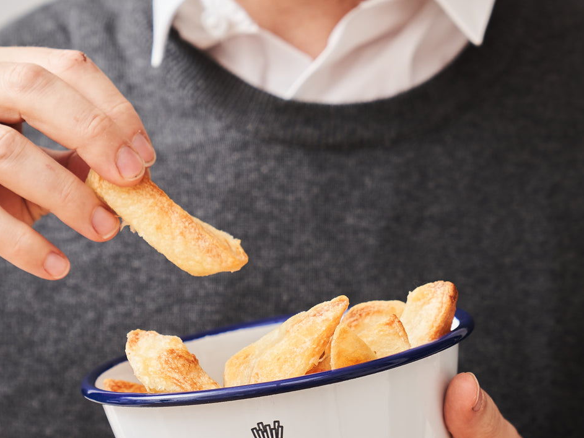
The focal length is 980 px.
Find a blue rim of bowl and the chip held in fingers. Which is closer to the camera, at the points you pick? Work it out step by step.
Blue rim of bowl: pixel (268, 386), depth ~ 36.3 cm
Chip held in fingers: pixel (171, 227), depth ~ 42.6 cm
Compare the depths: 36.3 < 42.6
Closer to the camera: blue rim of bowl
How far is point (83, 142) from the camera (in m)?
0.423
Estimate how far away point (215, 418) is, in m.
0.377
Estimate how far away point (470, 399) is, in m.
0.405
